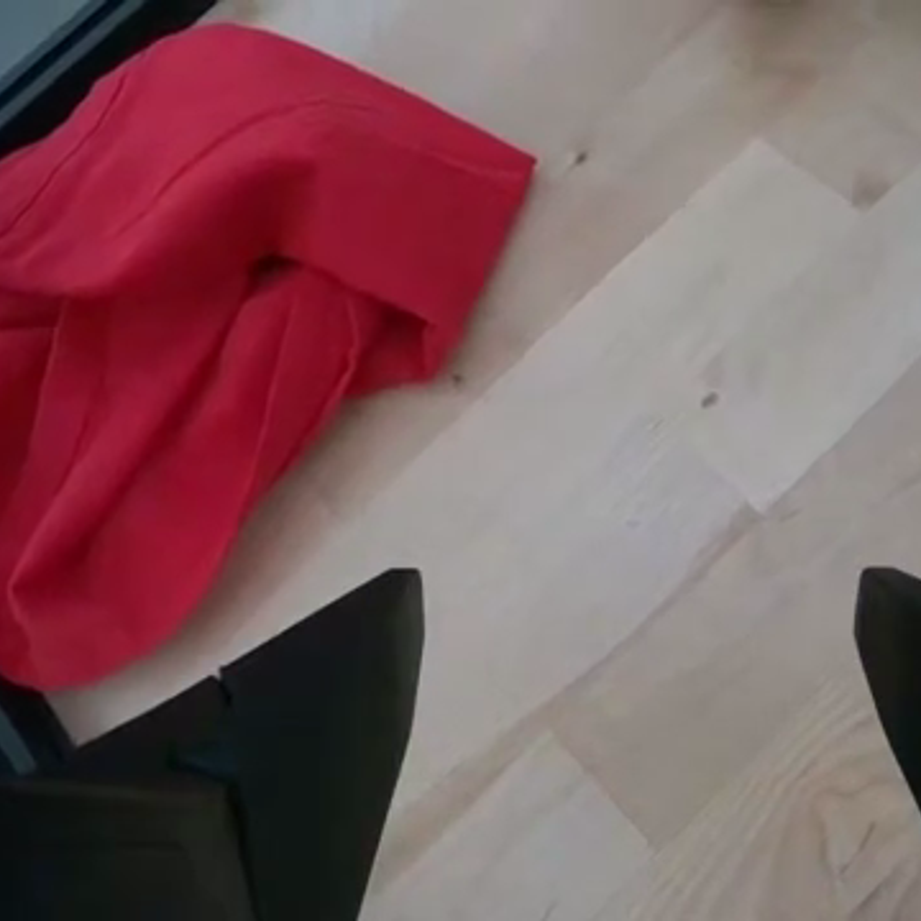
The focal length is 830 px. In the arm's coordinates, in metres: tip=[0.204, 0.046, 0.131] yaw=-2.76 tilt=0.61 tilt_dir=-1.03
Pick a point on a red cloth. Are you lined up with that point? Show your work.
Red cloth: pixel (167, 333)
Where the gripper would land if it went straight down: (659, 653)
Gap right in the picture: about -0.155 m
Gap up in the picture: about 0.100 m
Picture right, in the arm's axes = (cos(yaw), sin(yaw)) = (cos(-2.76), sin(-2.76)) = (-0.928, -0.372)
Picture up, in the arm's axes = (-sin(yaw), cos(yaw)) = (0.372, -0.928)
Move = gap right * picture right + gap up * picture up = -0.155 * (-0.928, -0.372) + 0.100 * (0.372, -0.928) = (0.181, -0.035) m
New position = tip + move = (0.204, 0.046) + (0.181, -0.035) = (0.385, 0.011) m
Distance to move = sqrt(0.181^2 + (-0.035)^2) = 0.184 m
Lined up (within 0.02 m)? 0.184 >= 0.02, so no
